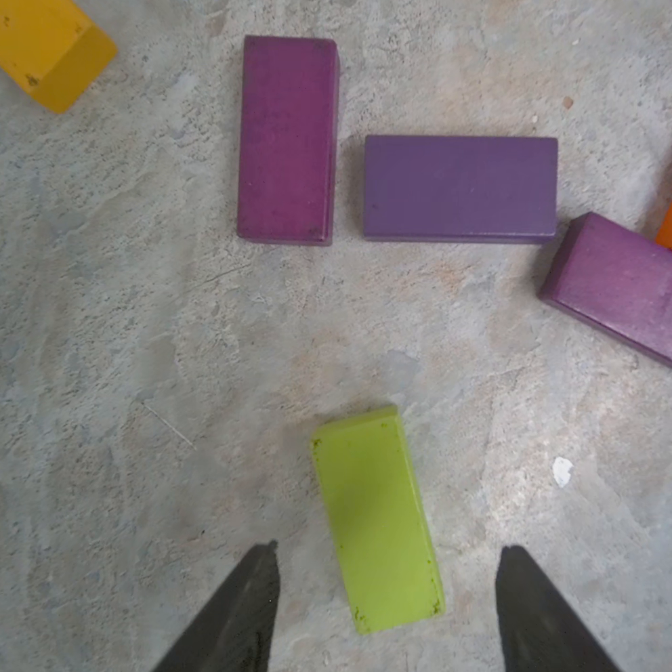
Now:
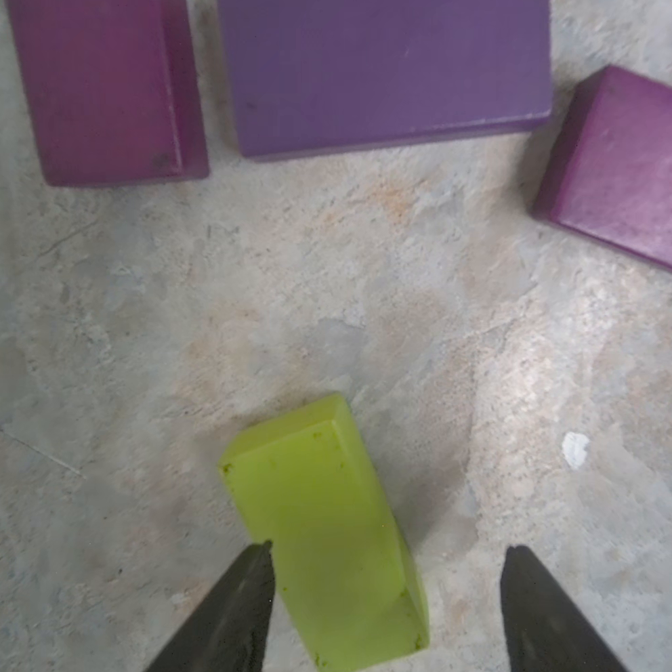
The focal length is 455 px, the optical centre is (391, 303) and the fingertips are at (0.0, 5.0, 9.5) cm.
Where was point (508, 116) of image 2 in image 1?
[529, 233]
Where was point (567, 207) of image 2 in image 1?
[562, 292]
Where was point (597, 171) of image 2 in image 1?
[582, 272]
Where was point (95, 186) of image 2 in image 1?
[257, 242]
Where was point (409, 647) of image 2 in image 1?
[429, 610]
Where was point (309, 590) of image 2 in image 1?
[358, 557]
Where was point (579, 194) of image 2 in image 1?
[570, 284]
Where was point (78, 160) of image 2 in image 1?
[261, 224]
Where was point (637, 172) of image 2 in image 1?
[606, 276]
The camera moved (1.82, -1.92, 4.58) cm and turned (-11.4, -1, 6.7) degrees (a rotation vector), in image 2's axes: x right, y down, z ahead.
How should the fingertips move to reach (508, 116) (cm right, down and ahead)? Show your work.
In image 1: (529, 233)
Lens distortion: small
Without the rotation = (529, 233) rotated by (11.4, 1, -6.7) degrees = (531, 118)
Disparity in x = 531 − 508 = 23 px
Pixels from centre = 531 − 391 = 140 px
Depth = (focal length × move right − pixels from centre × move ahead) ÷ disparity = (455 × 1.82 − 140 × 4.58) ÷ 23 = (828.1 − 641.2) ÷ 23 = 186.9 ÷ 23 = 8.1 cm
Right of the camera ≈ 2.1 cm
Down from the camera ≈ -3.1 cm
From the fingertips = (right, down, depth) − fingertips = (2.1, -3.1, 8.1) − (0.0, 5.0, 9.5) = (2.1, -8.1, -1.4) cm
Between the fingers? no
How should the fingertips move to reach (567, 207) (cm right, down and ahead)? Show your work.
In image 1: (562, 292)
Lens distortion: small, but non-square pixels can throw off triangulation
Estimated depth ≈ 8.8 cm
Right of the camera ≈ 3.4 cm
Down from the camera ≈ -1.7 cm
From the fingertips = (right, down, depth) − fingertips = (3.4, -1.7, 8.8) − (0.0, 5.0, 9.5) = (3.4, -6.7, -0.7) cm
Between the fingers? no
